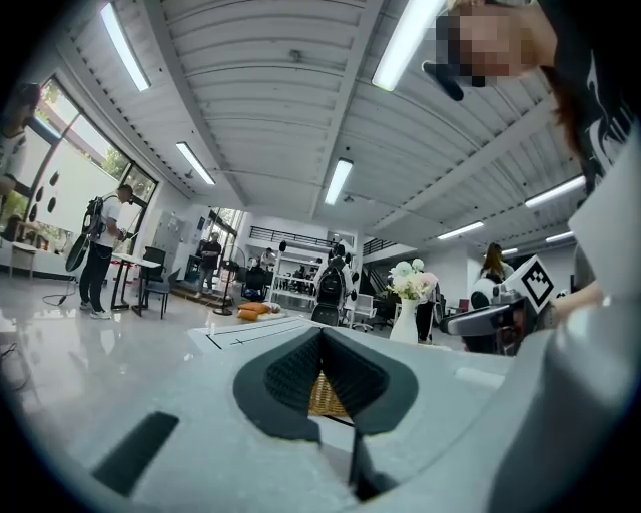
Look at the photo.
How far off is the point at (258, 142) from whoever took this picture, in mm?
I'd say 1992 millimetres.
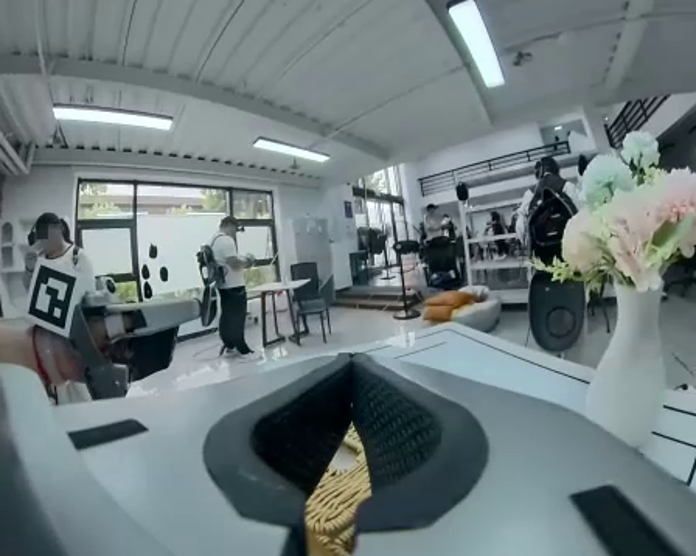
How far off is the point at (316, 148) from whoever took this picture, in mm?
I'd say 3488 millimetres.
